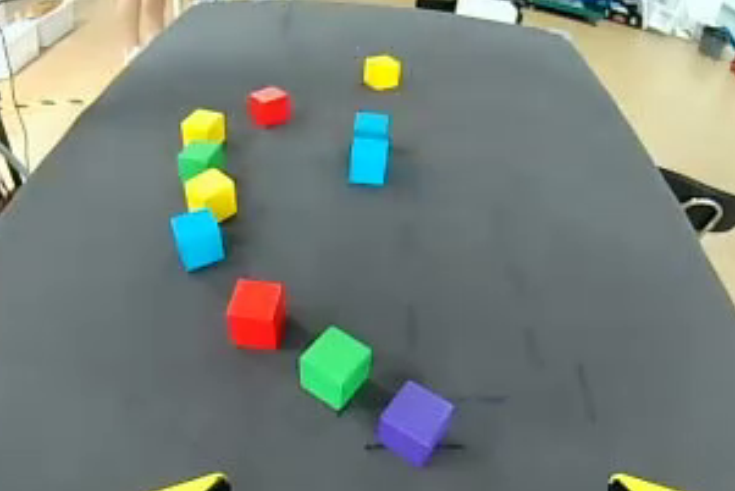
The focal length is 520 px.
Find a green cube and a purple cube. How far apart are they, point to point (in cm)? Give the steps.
Green cube: at (333, 367), depth ≈ 27.7 cm
Purple cube: at (413, 423), depth ≈ 26.3 cm
Offset across the image ≈ 5.2 cm
Depth offset = 27.7 - 26.3 = 1.4 cm
Total distance = √(offset across the image² + depth offset²) = √(5.2² + 1.4²) = 5.4 cm
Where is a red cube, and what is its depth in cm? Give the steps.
Pixel: (257, 309)
Edges: (256, 282), (256, 348)
Size in pixels = 348 - 282 = 66 px
Physical size ≈ 4.1 cm
Depth = focal length × physical size / size in pixels = 520 × 4.1 / 66 = 32.3 cm
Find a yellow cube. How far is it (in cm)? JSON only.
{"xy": [208, 191], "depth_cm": 36.2}
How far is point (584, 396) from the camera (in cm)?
32.4
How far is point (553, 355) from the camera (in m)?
0.34
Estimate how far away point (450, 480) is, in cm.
27.4
